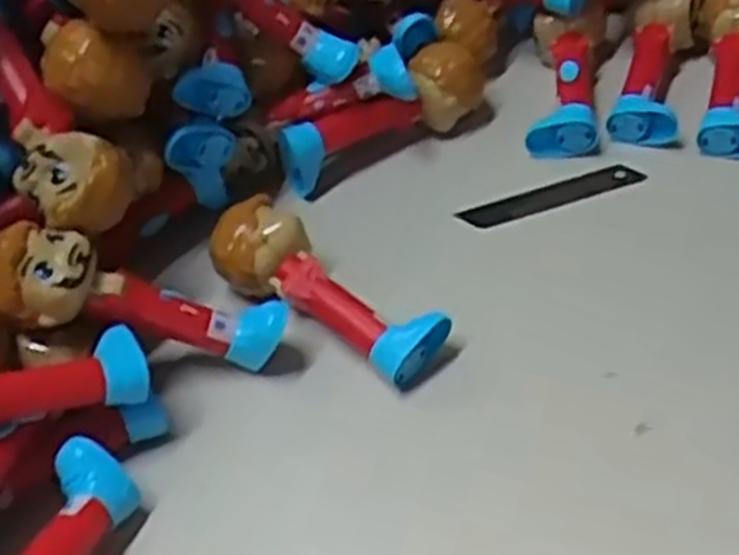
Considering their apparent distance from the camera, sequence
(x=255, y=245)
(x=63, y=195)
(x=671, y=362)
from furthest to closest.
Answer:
(x=671, y=362) → (x=255, y=245) → (x=63, y=195)

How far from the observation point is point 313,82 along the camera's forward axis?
1.716ft

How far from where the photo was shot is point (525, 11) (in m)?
0.580

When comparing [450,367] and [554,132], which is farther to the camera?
[554,132]

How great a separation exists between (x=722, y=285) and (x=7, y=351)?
384mm

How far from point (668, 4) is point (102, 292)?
35.9cm

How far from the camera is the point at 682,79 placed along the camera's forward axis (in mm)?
586

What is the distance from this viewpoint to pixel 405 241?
1.704ft

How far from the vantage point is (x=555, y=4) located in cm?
54.5

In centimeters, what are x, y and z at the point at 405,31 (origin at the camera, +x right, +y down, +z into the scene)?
(2.1, -13.9, 54.6)

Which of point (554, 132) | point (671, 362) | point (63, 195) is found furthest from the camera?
point (671, 362)

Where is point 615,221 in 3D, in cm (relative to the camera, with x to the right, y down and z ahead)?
(13.5, -3.0, 52.3)

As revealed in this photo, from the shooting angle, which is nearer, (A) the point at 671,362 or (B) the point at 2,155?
(B) the point at 2,155

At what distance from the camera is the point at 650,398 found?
57.4cm

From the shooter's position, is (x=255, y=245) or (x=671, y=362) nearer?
(x=255, y=245)

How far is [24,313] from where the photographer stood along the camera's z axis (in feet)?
1.307

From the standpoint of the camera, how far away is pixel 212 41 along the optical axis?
1.622 ft

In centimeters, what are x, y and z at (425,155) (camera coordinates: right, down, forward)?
(3.2, -7.0, 55.1)

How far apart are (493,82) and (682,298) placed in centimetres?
17.1

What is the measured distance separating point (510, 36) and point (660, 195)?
16.0 centimetres

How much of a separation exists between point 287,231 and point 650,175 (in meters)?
0.202

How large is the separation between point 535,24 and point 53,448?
0.367 metres

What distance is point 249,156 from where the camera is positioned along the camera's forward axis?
520mm
